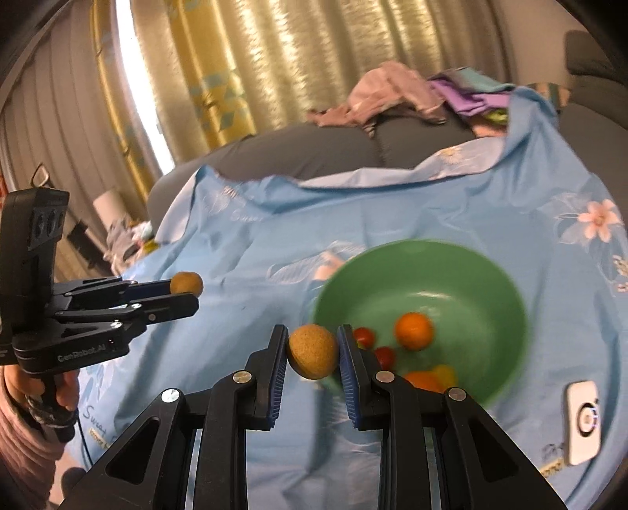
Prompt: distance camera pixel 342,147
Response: It's about 55.1 centimetres away.

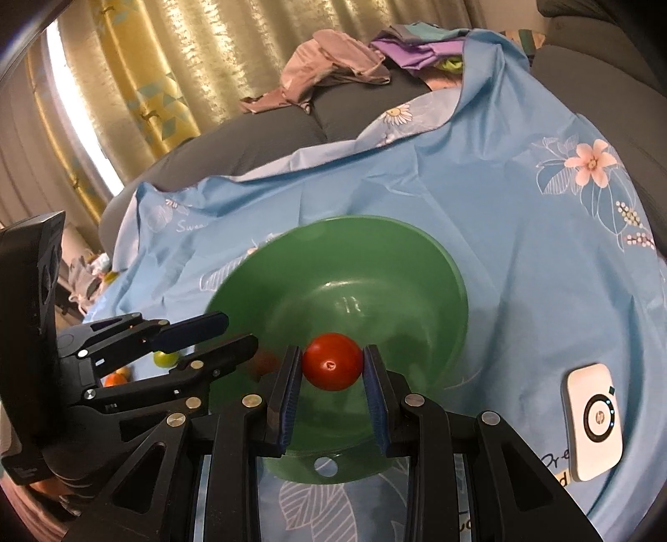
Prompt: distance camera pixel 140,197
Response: It's about 50.8 centimetres away.

